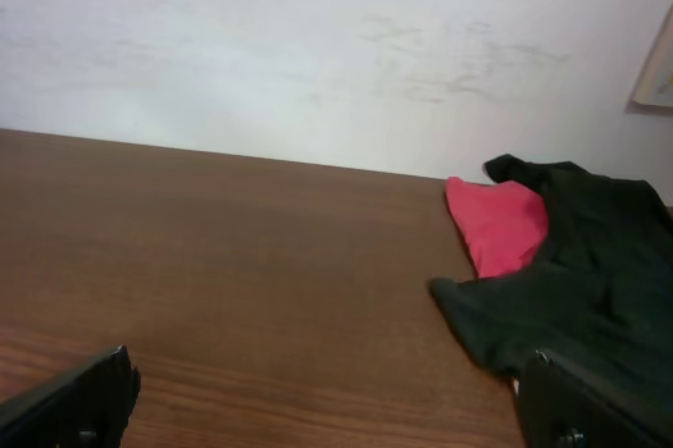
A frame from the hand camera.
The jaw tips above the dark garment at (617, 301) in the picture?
no

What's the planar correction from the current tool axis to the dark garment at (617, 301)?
8.7 in to the right / 4.7 in down

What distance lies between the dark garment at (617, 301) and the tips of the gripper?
about 12.4 in

